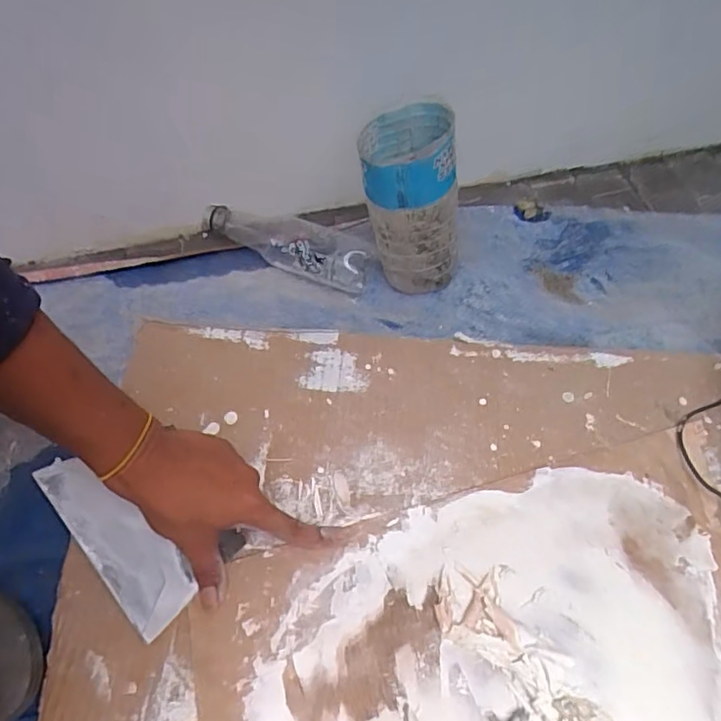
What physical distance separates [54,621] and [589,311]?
1.779ft

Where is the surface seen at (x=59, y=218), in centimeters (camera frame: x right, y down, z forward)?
(-34.7, -16.4, 68.4)

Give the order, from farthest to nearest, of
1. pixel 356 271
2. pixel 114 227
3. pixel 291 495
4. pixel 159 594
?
pixel 114 227 → pixel 356 271 → pixel 291 495 → pixel 159 594

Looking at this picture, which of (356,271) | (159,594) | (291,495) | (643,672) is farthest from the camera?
(356,271)

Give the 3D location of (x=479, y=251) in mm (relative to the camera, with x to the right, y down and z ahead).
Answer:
(131, -119, 635)

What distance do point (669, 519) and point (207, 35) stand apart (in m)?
0.473

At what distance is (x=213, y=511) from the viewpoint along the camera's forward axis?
0.417 meters

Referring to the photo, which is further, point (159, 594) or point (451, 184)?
point (451, 184)

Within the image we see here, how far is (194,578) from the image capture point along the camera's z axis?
0.455m

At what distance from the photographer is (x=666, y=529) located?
1.468 feet

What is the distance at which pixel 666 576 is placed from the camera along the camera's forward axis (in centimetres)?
43.1

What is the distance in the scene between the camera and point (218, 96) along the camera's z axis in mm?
442

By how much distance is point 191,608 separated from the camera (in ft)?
1.490

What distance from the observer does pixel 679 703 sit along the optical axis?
0.384 metres

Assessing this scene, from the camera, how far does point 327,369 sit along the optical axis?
55.2 centimetres

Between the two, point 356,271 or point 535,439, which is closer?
point 535,439

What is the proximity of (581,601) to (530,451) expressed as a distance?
124 mm

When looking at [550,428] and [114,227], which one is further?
[114,227]

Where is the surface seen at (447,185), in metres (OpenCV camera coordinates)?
(0.076, -0.151, 0.505)

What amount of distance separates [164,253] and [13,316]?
0.354m

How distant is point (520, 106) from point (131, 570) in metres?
0.518

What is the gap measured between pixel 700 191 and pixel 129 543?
694mm

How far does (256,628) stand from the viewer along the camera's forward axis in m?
0.435
